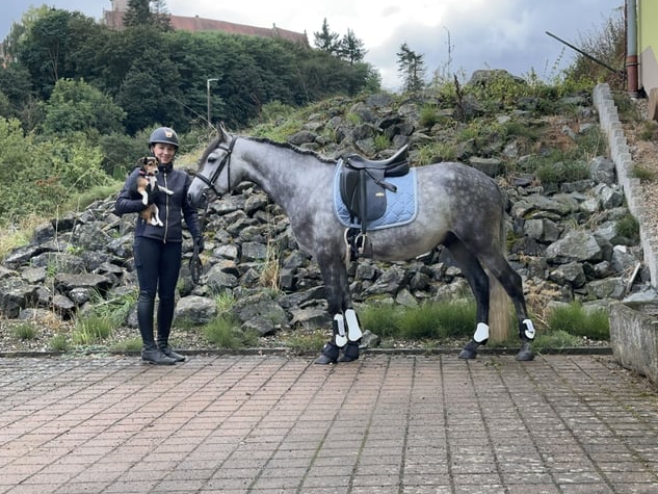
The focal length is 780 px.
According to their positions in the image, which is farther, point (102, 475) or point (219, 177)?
point (219, 177)

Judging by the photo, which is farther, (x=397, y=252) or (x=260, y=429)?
(x=397, y=252)

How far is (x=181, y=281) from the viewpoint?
10.3 m

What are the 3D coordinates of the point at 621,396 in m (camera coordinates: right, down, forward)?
(2.16, 1.11, 5.70)

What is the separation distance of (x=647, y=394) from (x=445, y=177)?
9.51 ft

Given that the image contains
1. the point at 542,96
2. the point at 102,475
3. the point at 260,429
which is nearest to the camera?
the point at 102,475

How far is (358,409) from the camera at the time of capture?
222 inches

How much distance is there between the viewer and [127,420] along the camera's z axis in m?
5.58

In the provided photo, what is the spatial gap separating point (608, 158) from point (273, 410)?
326 inches

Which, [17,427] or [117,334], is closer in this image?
[17,427]

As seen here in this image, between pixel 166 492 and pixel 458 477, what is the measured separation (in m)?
1.46

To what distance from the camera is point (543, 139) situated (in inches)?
508

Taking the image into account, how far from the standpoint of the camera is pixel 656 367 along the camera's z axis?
18.9 feet

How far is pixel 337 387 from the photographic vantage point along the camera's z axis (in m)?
6.49

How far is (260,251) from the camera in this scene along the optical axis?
1102cm

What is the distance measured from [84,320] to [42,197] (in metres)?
12.0

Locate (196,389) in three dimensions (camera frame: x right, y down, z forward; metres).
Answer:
(-1.11, 1.19, 6.61)

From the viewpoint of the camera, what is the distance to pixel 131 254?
11377 millimetres

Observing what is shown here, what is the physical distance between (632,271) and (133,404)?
6108 mm

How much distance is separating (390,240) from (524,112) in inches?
294

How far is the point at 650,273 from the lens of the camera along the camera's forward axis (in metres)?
9.11

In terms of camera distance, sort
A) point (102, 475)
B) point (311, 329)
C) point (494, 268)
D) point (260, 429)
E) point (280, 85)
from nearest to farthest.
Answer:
point (102, 475) → point (260, 429) → point (494, 268) → point (311, 329) → point (280, 85)

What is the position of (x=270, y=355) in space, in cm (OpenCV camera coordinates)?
(-61, 114, 826)
